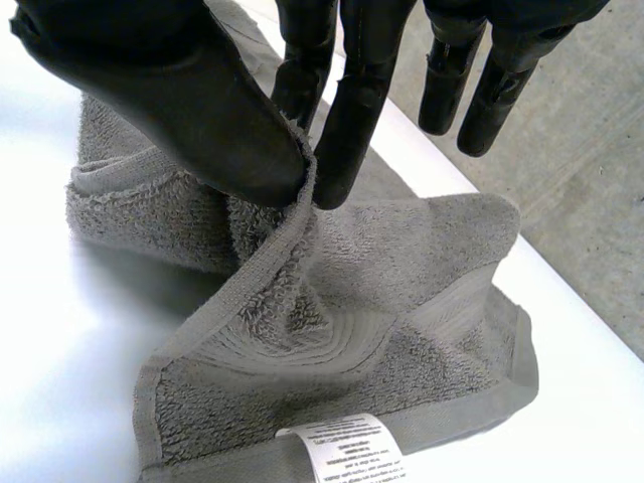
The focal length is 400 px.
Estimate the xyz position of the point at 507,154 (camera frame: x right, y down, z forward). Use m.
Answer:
(0.329, -0.146, 0.687)

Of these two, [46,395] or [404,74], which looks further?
[404,74]

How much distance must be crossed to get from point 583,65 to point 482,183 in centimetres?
23.0

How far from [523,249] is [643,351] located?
0.203 m

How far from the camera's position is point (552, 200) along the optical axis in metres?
0.632

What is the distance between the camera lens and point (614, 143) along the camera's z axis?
57.6 cm

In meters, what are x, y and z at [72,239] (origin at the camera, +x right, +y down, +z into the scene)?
(-0.129, 0.001, 0.206)

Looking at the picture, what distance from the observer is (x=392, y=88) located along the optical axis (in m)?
0.876

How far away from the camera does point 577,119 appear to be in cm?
61.2

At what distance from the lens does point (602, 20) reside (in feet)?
1.945

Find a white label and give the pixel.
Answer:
(347, 447)

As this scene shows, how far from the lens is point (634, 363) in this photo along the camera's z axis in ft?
1.694

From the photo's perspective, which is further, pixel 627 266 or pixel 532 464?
pixel 627 266

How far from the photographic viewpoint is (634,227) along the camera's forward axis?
55.4 centimetres

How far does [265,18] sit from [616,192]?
2.243 ft

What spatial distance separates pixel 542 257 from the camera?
63.8cm

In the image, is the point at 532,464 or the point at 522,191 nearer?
the point at 532,464

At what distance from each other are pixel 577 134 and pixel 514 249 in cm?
20.9
